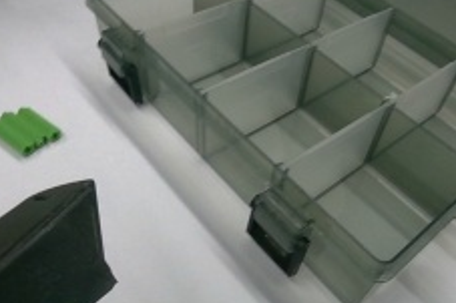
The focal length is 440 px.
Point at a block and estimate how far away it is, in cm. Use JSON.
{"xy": [25, 131], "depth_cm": 20.0}
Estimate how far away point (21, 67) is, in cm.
23.4
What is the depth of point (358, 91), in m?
0.196
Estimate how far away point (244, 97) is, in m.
0.196
